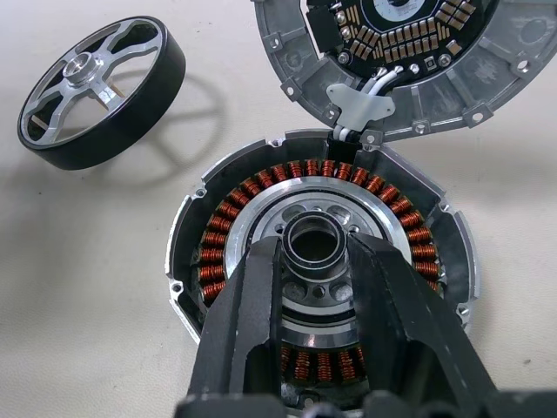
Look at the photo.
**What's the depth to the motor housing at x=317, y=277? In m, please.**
roughly 0.101 m

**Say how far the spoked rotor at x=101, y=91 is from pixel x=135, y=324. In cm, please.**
roughly 9.8 cm

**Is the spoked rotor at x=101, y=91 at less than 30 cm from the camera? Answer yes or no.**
yes

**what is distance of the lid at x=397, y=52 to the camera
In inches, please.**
roughly 4.2 in

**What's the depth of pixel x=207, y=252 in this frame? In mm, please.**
roughly 114 mm

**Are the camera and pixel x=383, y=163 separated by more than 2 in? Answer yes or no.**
yes

